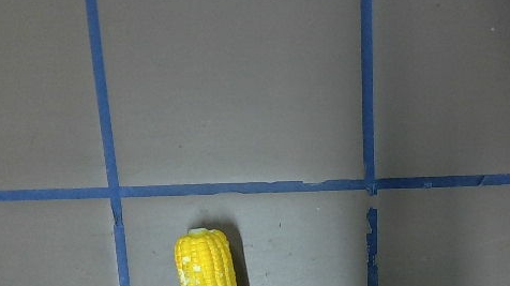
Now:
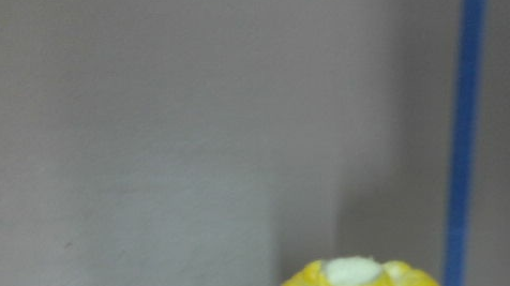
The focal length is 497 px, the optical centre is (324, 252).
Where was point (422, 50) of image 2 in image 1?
[350, 44]
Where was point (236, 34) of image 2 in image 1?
[259, 40]
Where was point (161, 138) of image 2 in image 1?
[224, 92]
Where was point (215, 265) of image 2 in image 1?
[251, 156]
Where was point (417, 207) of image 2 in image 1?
[351, 123]
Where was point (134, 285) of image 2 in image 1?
[211, 167]
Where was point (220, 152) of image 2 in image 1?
[252, 98]
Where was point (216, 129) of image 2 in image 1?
[250, 86]
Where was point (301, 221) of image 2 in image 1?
[293, 132]
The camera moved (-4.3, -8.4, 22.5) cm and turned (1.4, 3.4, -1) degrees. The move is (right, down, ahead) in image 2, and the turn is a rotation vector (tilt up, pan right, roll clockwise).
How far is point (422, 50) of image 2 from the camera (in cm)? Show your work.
In image 1: (350, 44)
Lens distortion: small
With the camera's turn undone = (350, 44) rotated by (-1.4, -3.4, 1) degrees = (324, 59)
Shift in x = 324 - 422 = -98 px
Pixels from centre = 324 - 324 = 0 px
Depth = (focal length · move right - pixels from centre · move ahead) / shift = (497 · (-4.3) - 0 · 22.5) / (-98) = (-2137.1 - 0) / (-98) = -2137.1 / (-98) = 21.8 cm
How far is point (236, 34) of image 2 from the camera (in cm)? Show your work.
In image 1: (259, 40)
Lens distortion: small
With the camera's turn undone = (259, 40) rotated by (-1.4, -3.4, 1) degrees = (233, 51)
Shift in y = 51 - 34 = 17 px
Pixels from centre = 51 - 252 = -201 px
Depth = (focal length · move down - pixels from centre · move ahead) / shift = (497 · (-8.4) - (-201) · 22.5) / 17 = (-4174.8 - (-4522.5)) / 17 = 347.7 / 17 = 20.5 cm
